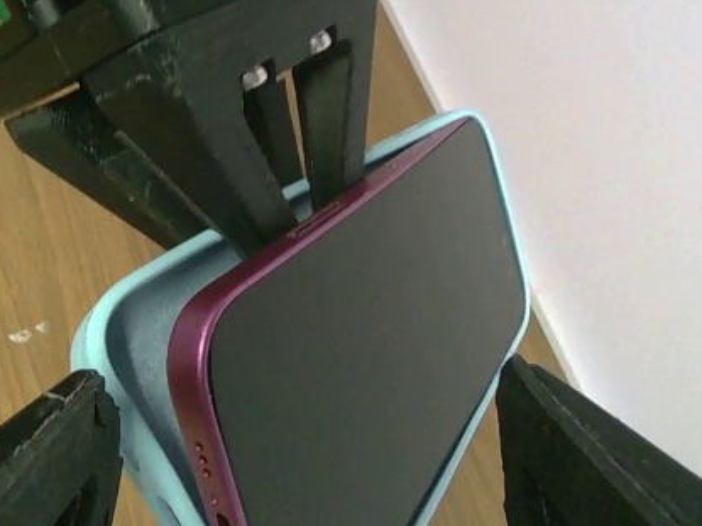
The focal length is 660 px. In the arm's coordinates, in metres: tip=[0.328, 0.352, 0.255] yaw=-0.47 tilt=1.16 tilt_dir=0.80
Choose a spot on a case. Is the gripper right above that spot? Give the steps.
Case: at (122, 362)
Spot straight below the gripper: (271, 419)
Error right in the image: about -0.019 m
Error up in the image: about 0.009 m
Image right, in the arm's axes = (cos(yaw), sin(yaw)) = (cos(-0.47), sin(-0.47)) = (0.892, -0.453)
Image up, in the arm's axes = (-sin(yaw), cos(yaw)) = (0.453, 0.892)
Move = error right * image right + error up * image up = -0.019 * (0.892, -0.453) + 0.009 * (0.453, 0.892) = (-0.013, 0.017) m
Goal = tip + move = (0.328, 0.352) + (-0.013, 0.017) = (0.315, 0.369) m
Length of the move = sqrt((-0.013)^2 + 0.017^2) = 0.021 m
Lined up (within 0.02 m)? 0.021 >= 0.02, so no
